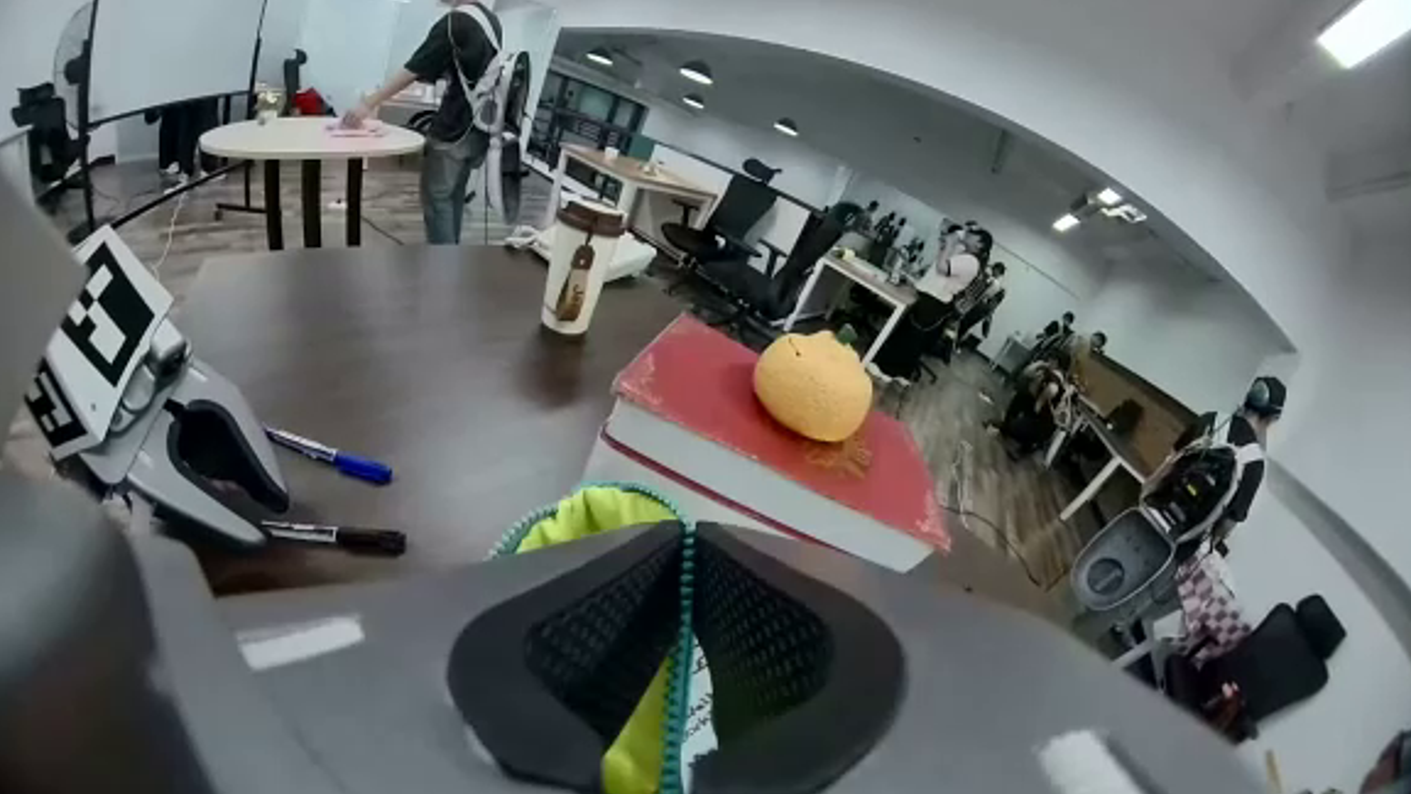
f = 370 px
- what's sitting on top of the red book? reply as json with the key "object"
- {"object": "orange fruit"}
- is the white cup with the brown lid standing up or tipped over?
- standing upright
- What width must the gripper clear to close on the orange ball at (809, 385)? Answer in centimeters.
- Around 9.7cm.
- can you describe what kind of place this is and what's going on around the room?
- it's a bright office-like room with a wood-look floor, desks and black office chairs. several people are around the room, some wearing backpack-style gear, and one is reaching onto a round white table with something pink under their hand. in the foreground, a gripper is holding something lime green with a teal zipper edge near a dark table.
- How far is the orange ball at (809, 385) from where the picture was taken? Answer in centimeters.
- Around 26.7cm.
